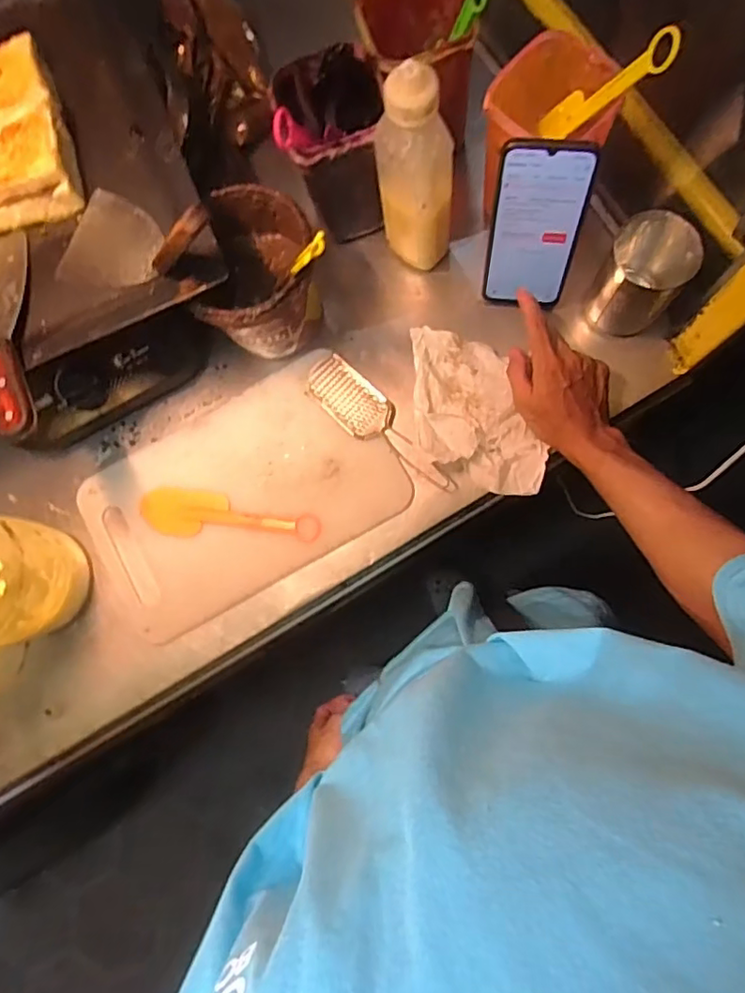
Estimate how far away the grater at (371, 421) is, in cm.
62.0
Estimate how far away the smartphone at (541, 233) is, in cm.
54.6
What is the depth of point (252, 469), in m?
0.625
